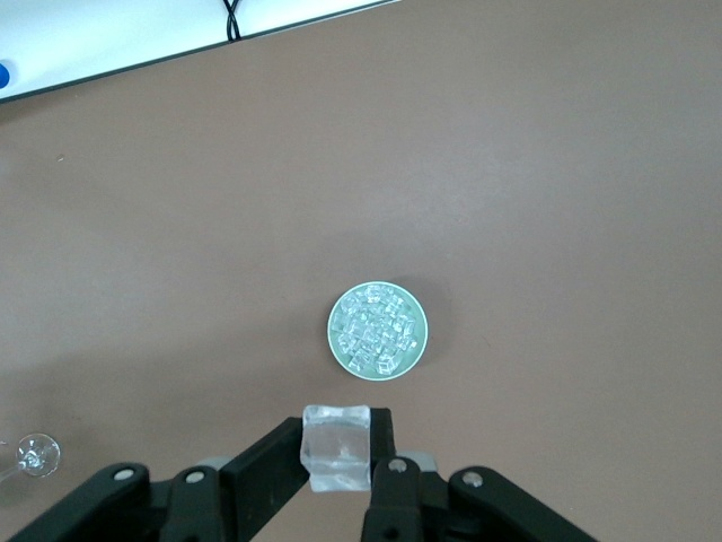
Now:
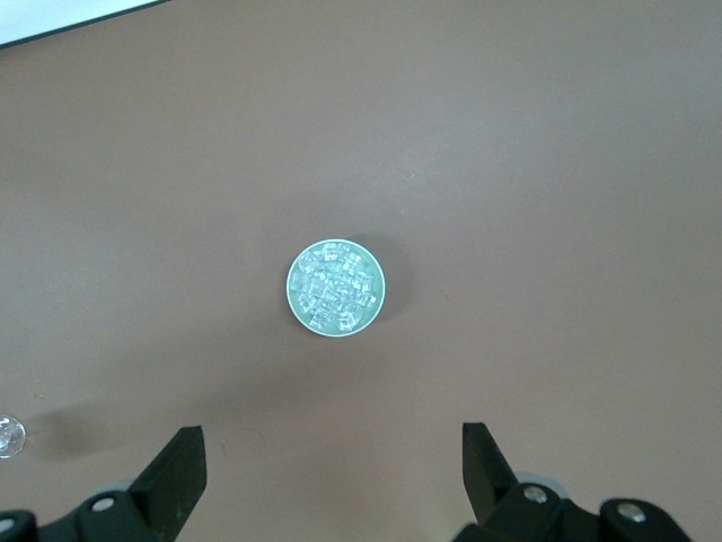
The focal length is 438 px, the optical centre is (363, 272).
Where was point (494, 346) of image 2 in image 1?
[537, 398]
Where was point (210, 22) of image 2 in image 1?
[268, 63]
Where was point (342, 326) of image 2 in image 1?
[381, 370]
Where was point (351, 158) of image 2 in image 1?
[398, 200]
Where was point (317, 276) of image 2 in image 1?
[358, 317]
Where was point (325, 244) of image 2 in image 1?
[369, 286]
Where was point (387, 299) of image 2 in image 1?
[428, 344]
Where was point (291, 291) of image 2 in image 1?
[332, 331]
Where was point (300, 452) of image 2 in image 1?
[330, 494]
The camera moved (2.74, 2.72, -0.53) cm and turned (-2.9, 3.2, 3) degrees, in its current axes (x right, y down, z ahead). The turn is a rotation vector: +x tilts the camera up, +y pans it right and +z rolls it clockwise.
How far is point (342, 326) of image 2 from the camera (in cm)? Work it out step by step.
Same point in image 1: (381, 370)
Lens distortion: small
Without the rotation = (381, 370) rotated by (2.9, -3.2, -3) degrees = (361, 346)
Parallax in y = 346 - 326 = 20 px
Pixels from centre = 346 - 272 = 74 px
Depth = (focal length * move down - pixels from centre * move ahead) / parallax = (438 * 2.72 - 74 * (-0.53)) / 20 = (1191.36 - (-39.22)) / 20 = 1230.58 / 20 = 61.5 cm
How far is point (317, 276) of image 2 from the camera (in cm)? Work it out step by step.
Same point in image 1: (358, 317)
Lens distortion: small
Without the rotation = (358, 317) rotated by (2.9, -3.2, -3) degrees = (335, 296)
Parallax in y = 296 - 276 = 20 px
Pixels from centre = 296 - 272 = 24 px
Depth = (focal length * move down - pixels from centre * move ahead) / parallax = (438 * 2.72 - 24 * (-0.53)) / 20 = (1191.36 - (-12.72)) / 20 = 1204.08 / 20 = 60.2 cm
